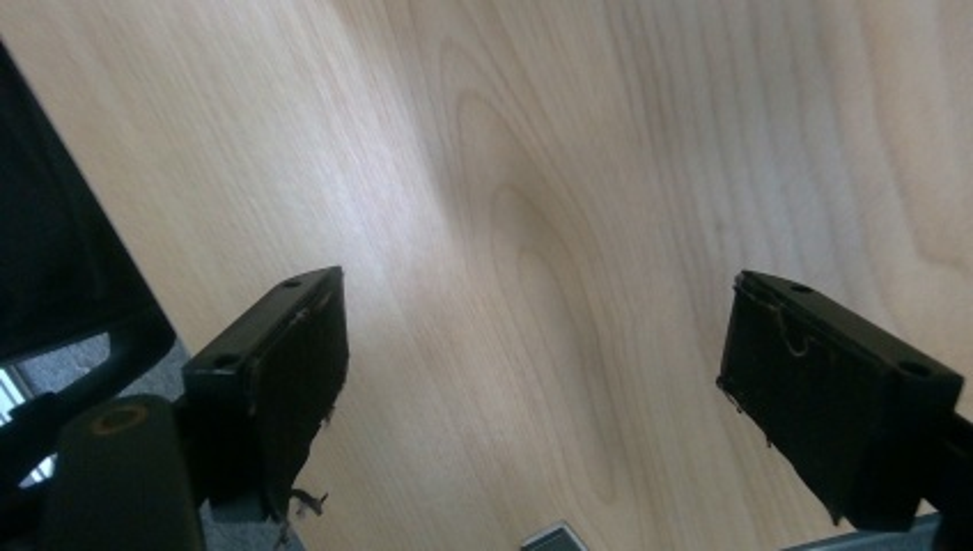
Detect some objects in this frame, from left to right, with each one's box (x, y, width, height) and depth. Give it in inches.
black plastic object: [0, 44, 174, 456], 9.1 in
black plastic object: [39, 395, 165, 156], 2.5 in
black plastic object: [184, 266, 165, 255], 3.2 in
black plastic object: [718, 271, 244, 259], 3.2 in

